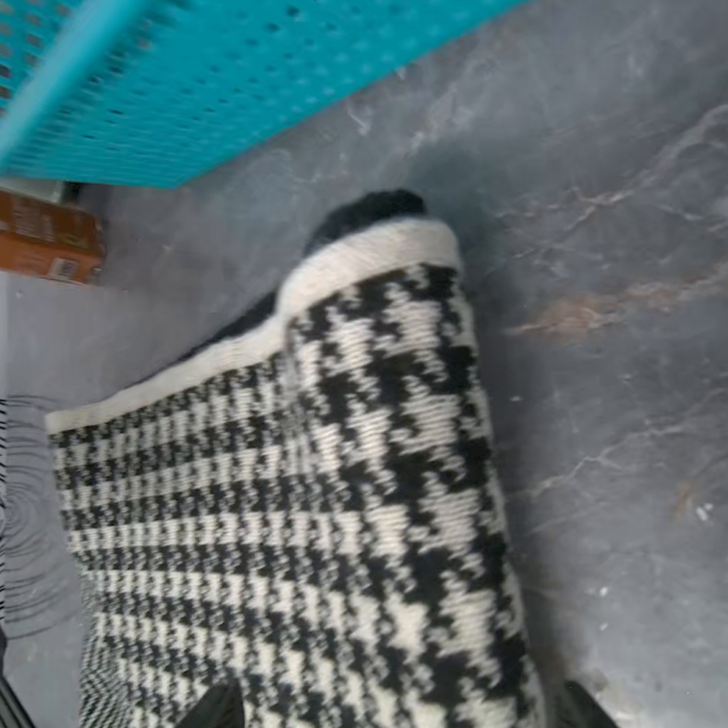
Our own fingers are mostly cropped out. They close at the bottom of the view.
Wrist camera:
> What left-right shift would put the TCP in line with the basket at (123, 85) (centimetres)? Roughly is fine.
left: 10 centimetres
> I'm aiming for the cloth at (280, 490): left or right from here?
left
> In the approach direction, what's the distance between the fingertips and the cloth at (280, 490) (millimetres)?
approximately 122 millimetres
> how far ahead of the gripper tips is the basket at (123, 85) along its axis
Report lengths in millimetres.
approximately 146 millimetres
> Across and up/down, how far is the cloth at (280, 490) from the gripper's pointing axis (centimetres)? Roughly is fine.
left: 5 centimetres and down: 3 centimetres
